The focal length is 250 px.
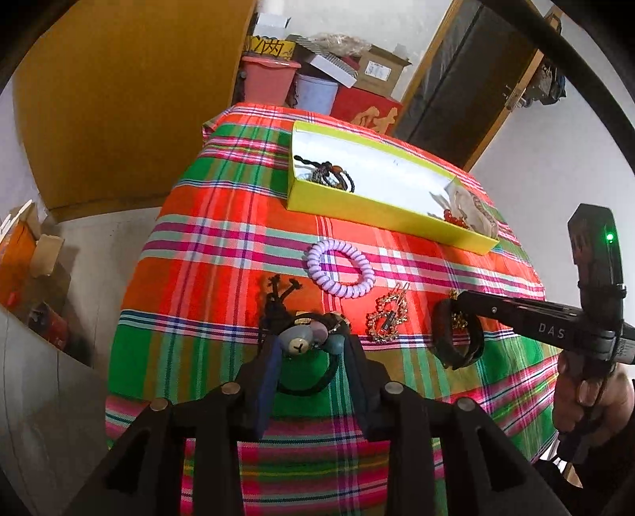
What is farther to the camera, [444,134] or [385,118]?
[444,134]

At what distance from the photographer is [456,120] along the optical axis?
1.595 metres

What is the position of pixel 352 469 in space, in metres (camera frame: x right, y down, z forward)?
(0.021, 0.119, 0.099)

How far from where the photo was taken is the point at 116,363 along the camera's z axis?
0.096m

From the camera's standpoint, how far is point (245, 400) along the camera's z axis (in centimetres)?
6.8

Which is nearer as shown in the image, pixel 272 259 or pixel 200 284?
pixel 200 284

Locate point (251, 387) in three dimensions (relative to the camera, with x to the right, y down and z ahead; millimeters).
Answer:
(-23, 44, 73)

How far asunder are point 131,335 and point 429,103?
6.863 ft

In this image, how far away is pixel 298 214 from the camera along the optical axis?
0.212 meters

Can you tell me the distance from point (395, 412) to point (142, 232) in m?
0.922

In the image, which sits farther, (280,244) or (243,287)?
(280,244)

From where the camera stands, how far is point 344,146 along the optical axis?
0.313 metres

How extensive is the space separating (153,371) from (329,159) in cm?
28.6

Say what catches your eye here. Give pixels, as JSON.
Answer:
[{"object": "bear hair tie", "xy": [301, 343]}, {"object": "black bracelet", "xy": [456, 338]}]

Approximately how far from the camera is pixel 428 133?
67.41 inches

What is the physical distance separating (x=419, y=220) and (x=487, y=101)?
2.035 m

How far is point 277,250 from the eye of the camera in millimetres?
181

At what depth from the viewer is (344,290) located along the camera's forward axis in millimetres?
168
